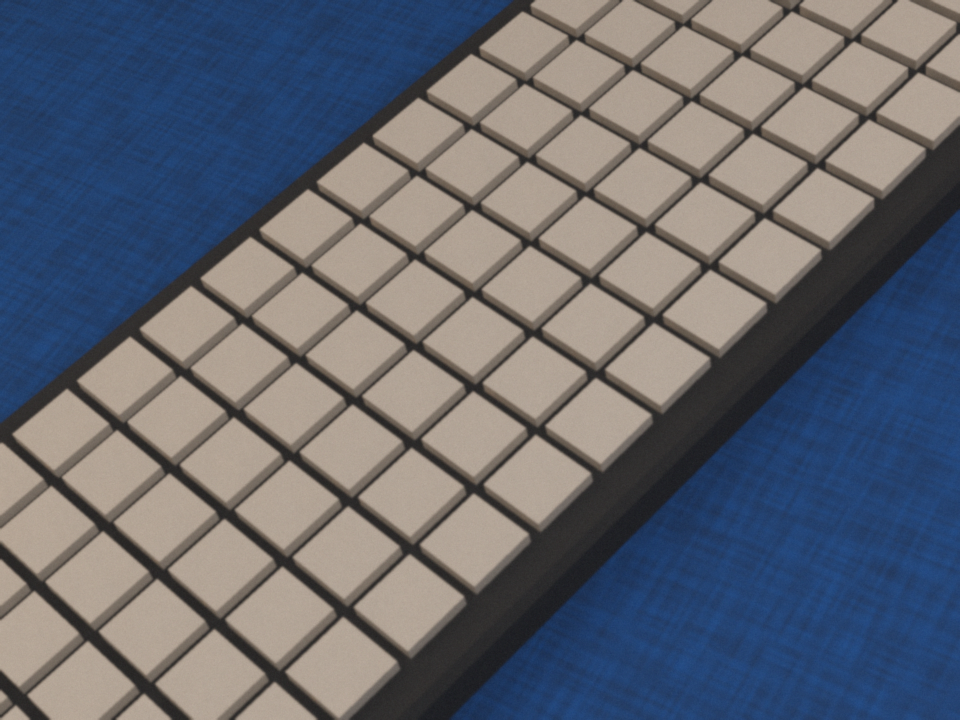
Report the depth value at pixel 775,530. approx. 39.8 cm
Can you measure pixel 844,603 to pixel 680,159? approx. 11.7 cm
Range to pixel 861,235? approx. 42.5 cm
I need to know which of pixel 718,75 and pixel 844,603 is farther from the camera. pixel 718,75
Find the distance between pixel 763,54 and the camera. approx. 46.2 cm
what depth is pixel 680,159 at approx. 44.5 cm
